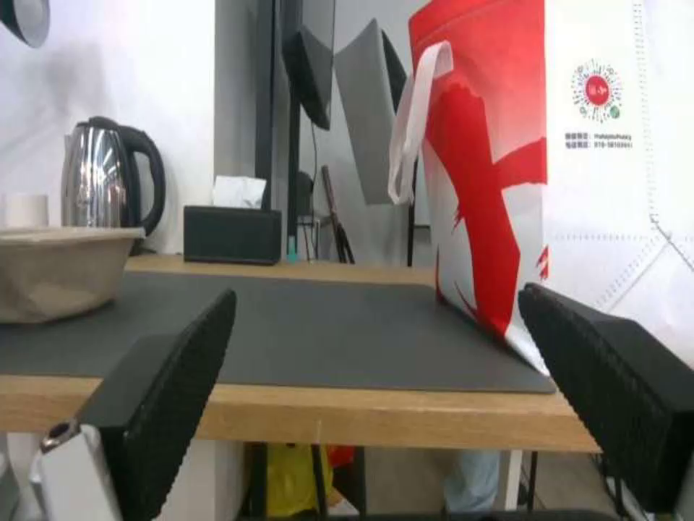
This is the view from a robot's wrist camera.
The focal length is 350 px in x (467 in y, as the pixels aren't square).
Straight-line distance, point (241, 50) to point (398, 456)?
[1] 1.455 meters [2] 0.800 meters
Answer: [1]
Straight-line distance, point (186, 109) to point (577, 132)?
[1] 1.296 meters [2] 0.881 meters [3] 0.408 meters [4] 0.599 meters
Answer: [2]
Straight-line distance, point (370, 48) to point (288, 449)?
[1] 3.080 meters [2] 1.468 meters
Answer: [2]
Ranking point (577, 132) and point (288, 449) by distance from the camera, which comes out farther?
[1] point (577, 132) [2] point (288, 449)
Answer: [2]
